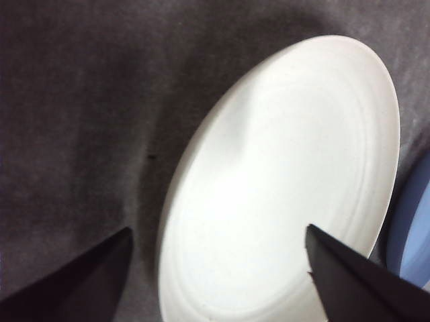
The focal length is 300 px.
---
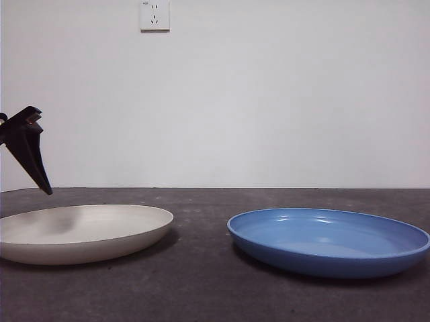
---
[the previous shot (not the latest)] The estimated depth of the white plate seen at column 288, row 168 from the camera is 196 millimeters.
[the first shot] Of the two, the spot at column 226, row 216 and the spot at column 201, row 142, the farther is the spot at column 226, row 216.
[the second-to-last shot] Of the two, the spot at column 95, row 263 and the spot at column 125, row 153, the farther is the spot at column 125, row 153.
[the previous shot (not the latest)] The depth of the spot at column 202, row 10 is 135 millimeters.
